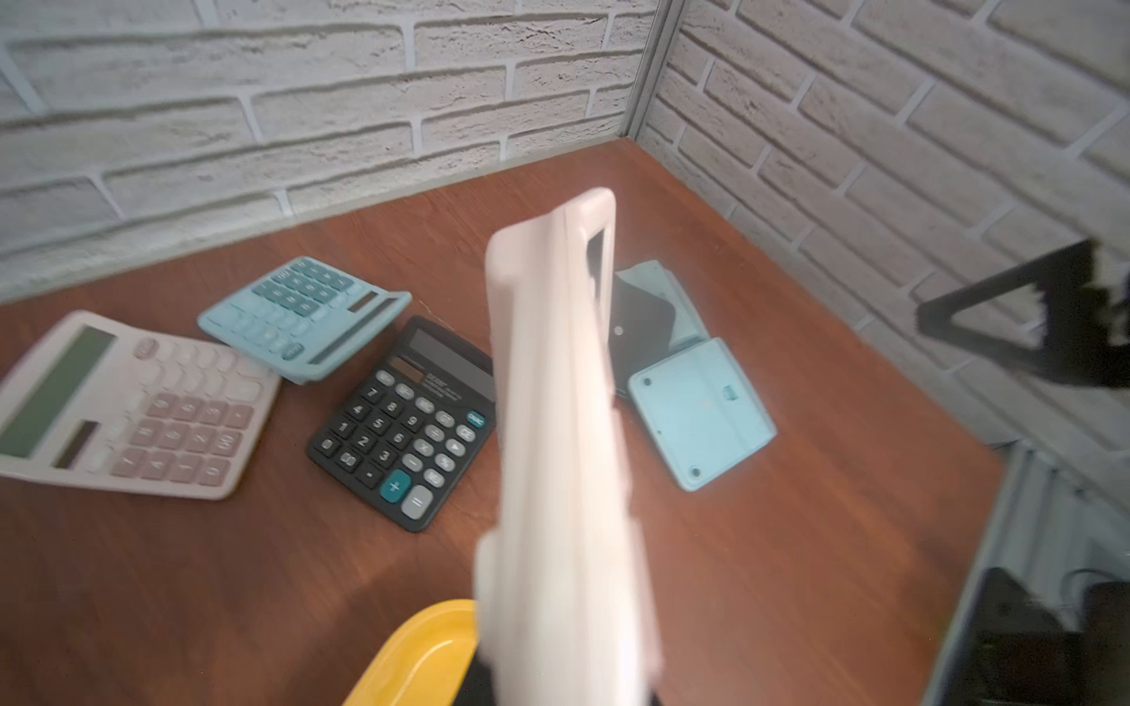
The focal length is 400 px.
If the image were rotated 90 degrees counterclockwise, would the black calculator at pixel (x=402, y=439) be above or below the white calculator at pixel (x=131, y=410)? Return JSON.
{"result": "above"}

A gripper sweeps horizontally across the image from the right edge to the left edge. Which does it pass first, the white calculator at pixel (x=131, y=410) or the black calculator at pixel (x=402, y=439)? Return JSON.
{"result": "the black calculator"}

